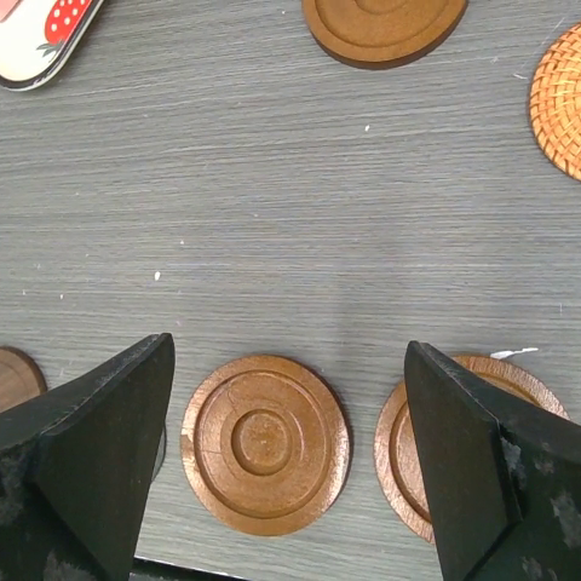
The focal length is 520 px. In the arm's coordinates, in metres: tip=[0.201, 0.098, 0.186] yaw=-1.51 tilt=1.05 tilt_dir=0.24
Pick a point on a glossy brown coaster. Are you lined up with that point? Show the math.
Glossy brown coaster: at (264, 430)
Going straight down, the gripper lands at: (374, 359)
Error right in the picture ~ -0.069 m
Error up in the picture ~ -0.044 m
Picture right, in the arm's axes = (cos(yaw), sin(yaw)) = (cos(-1.51), sin(-1.51)) = (0.061, -0.998)
Picture up, in the arm's axes = (-sin(yaw), cos(yaw)) = (0.998, 0.061)
Move = error right * picture right + error up * picture up = -0.069 * (0.061, -0.998) + (-0.044) * (0.998, 0.061) = (-0.048, 0.066) m
Goal = tip + move = (0.201, 0.098) + (-0.048, 0.066) = (0.153, 0.164) m
Length of the move = sqrt((-0.048)**2 + 0.066**2) = 0.082 m
Lined up (within 0.02 m)? 0.082 >= 0.02, so no
